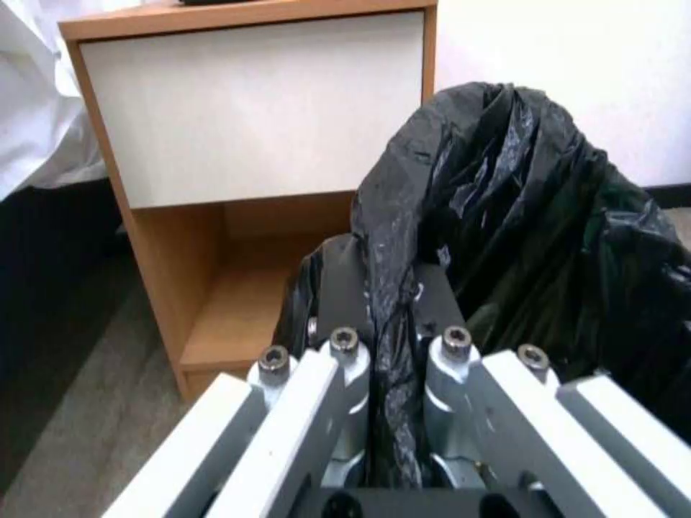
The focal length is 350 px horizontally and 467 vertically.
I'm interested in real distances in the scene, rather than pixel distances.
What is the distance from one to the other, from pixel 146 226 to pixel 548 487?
20.06 inches

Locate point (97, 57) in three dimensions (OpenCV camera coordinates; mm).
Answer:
(-259, -159, 367)

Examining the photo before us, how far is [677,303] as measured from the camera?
16.4 cm

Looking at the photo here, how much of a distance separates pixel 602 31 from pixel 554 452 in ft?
2.915

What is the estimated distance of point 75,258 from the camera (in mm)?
489

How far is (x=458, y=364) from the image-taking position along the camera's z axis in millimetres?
91

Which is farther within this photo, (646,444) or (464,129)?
(464,129)

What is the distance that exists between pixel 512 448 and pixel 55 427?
729mm

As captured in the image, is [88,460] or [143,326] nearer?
[88,460]

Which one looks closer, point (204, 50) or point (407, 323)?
point (407, 323)

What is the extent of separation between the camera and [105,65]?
0.371 m

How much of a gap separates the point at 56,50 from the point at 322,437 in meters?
0.387

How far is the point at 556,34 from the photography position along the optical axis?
0.708 metres

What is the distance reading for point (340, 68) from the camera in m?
0.371

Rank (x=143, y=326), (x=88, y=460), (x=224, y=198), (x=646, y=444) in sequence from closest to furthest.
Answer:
1. (x=646, y=444)
2. (x=224, y=198)
3. (x=88, y=460)
4. (x=143, y=326)

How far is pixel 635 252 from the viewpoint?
16.8 centimetres

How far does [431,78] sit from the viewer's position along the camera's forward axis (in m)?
0.377

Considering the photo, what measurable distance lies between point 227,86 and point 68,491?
487mm

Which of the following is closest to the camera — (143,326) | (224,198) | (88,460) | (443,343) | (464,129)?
(443,343)

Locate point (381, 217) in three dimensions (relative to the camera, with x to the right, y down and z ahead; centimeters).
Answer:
(1.3, -1.1, 12.3)

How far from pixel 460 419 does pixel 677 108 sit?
102.1 cm

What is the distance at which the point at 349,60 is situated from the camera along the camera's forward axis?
0.368 meters

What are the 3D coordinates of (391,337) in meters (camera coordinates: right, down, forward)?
(0.014, 0.017, 0.102)
